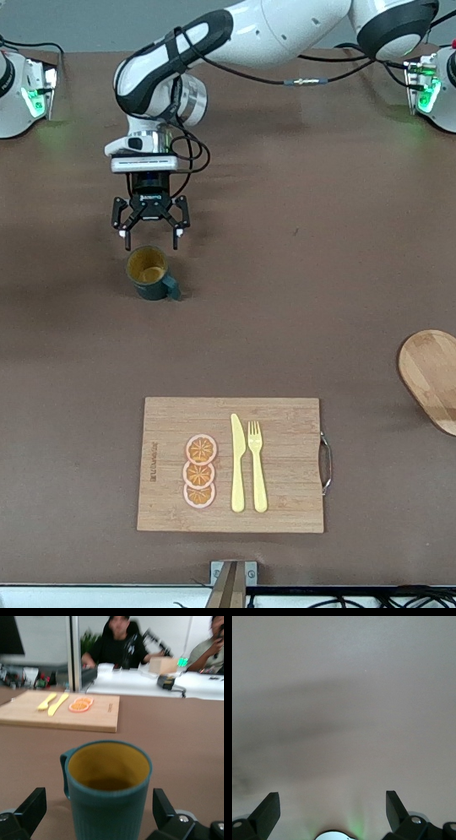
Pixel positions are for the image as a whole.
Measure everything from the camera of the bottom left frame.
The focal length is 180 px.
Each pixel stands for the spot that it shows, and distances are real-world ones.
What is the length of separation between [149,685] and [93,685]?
0.276m

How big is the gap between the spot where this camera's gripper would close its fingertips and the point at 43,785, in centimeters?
13.7

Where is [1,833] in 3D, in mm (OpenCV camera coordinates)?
(-54, 51, 86)

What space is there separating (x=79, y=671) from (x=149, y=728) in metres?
0.355

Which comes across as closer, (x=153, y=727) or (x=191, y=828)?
(x=191, y=828)

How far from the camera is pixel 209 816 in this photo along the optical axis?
0.750 ft

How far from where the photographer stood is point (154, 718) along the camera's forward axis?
504 millimetres

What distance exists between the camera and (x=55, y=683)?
0.823 meters

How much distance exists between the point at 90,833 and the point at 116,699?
0.493 meters

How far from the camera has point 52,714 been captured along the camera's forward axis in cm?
46.0

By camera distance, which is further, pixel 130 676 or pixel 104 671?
pixel 104 671

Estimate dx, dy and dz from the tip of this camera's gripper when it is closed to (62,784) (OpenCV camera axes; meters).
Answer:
(-0.063, 0.020, 0.104)

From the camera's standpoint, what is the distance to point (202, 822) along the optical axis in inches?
8.70

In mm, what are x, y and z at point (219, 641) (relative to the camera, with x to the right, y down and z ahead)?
(807, -653, 1358)

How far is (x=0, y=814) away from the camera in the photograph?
0.103 meters

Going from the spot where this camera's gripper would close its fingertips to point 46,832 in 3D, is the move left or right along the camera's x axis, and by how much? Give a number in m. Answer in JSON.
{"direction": "left", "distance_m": 0.062}

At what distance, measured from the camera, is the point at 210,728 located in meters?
0.464

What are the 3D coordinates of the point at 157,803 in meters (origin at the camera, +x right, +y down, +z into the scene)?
(0.034, 0.057, 0.135)

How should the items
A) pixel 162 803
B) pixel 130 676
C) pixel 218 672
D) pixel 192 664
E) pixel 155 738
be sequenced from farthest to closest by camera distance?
pixel 192 664
pixel 218 672
pixel 130 676
pixel 155 738
pixel 162 803

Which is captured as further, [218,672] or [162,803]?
[218,672]

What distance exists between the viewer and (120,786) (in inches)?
8.21

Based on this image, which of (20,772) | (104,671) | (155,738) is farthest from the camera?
(104,671)

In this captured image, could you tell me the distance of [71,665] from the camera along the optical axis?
0.641 meters

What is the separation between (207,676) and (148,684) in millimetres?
547

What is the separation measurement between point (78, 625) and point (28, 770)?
0.505 metres

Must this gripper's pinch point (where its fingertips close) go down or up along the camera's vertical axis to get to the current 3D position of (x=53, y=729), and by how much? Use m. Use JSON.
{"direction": "up", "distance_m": 0.060}

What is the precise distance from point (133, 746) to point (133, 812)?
6.6cm
